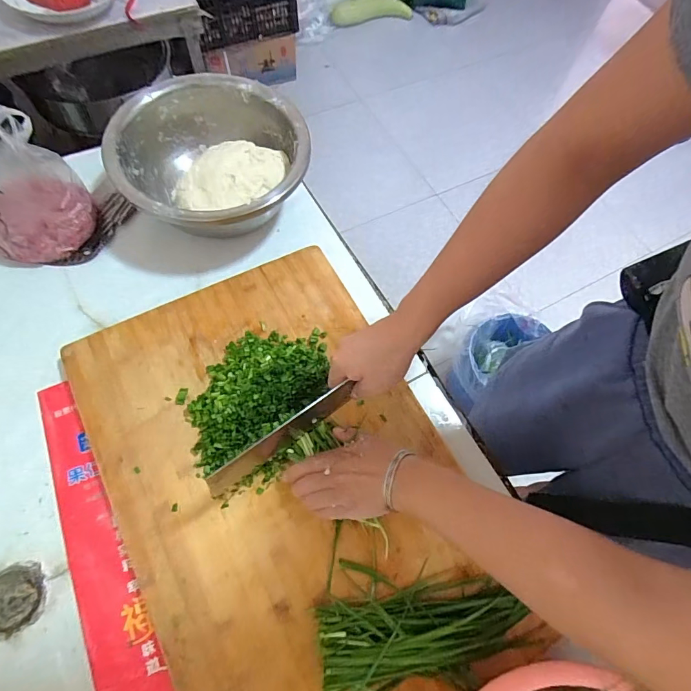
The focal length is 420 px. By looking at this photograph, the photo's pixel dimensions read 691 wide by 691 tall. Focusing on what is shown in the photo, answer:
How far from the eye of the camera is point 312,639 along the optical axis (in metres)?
0.423

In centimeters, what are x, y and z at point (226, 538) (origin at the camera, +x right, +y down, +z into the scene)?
(-13.0, 21.1, 45.5)

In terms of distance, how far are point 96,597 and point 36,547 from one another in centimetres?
9.0

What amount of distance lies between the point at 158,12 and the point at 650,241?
1654 mm

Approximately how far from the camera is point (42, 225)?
0.582m

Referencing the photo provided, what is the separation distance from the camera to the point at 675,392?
0.320 metres

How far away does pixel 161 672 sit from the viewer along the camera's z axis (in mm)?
418

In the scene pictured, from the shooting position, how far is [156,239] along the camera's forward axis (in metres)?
0.623

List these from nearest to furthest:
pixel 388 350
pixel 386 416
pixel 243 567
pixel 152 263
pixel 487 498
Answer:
pixel 487 498 → pixel 388 350 → pixel 243 567 → pixel 386 416 → pixel 152 263

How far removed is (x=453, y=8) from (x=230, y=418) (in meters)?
2.535

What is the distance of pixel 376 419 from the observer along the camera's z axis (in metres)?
0.525

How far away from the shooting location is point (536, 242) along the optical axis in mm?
363

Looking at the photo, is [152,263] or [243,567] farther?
[152,263]

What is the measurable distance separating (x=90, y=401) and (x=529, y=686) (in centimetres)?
54.1

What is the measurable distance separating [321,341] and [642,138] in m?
0.385

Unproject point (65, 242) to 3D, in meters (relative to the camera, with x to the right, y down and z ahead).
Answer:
(-0.399, -0.147, 0.594)

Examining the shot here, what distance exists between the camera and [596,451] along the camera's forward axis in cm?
42.8

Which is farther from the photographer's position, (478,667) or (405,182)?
(405,182)

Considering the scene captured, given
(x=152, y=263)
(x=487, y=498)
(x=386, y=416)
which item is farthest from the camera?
(x=152, y=263)

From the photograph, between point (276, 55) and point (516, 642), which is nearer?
point (516, 642)

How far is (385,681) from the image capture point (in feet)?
1.336

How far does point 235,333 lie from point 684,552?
0.516 meters

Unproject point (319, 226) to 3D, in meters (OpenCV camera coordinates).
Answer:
(-0.043, -0.197, 0.693)
